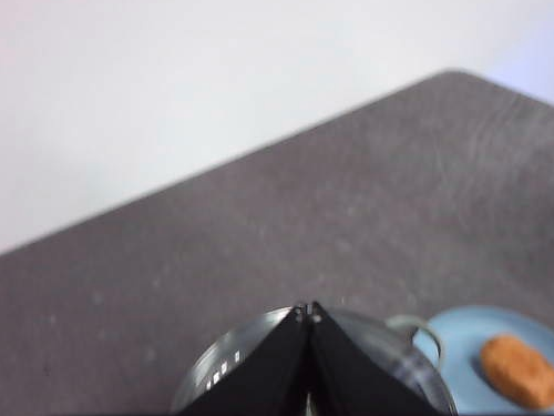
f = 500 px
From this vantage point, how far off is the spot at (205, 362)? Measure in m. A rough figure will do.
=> 0.49 metres.
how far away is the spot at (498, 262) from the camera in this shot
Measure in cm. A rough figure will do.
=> Somewhere near 72 centimetres.
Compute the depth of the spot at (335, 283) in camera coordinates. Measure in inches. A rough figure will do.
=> Its depth is about 29 inches.
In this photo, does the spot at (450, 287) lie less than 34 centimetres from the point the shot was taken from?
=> No.
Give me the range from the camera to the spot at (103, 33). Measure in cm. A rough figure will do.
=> About 78 centimetres.
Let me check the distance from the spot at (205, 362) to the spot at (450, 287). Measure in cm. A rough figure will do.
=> Straight line: 38 centimetres.
